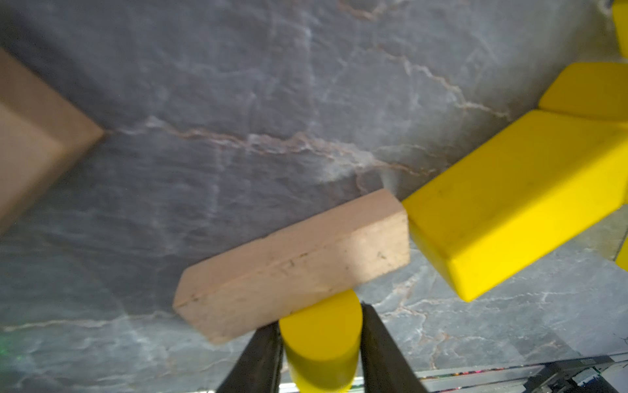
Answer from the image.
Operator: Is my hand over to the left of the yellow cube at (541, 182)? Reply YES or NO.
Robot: YES
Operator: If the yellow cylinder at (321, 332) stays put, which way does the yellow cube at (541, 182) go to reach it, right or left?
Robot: left
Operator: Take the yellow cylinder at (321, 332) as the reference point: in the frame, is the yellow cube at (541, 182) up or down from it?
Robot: up
